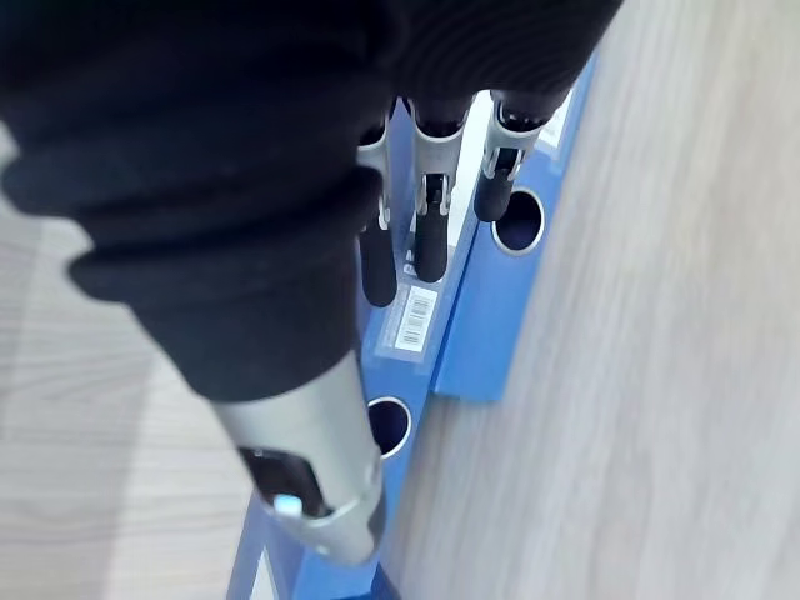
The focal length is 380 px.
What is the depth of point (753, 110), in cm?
12.8
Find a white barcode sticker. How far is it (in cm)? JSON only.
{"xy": [413, 320], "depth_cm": 16.5}
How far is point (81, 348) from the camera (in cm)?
25.8
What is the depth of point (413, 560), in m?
0.218
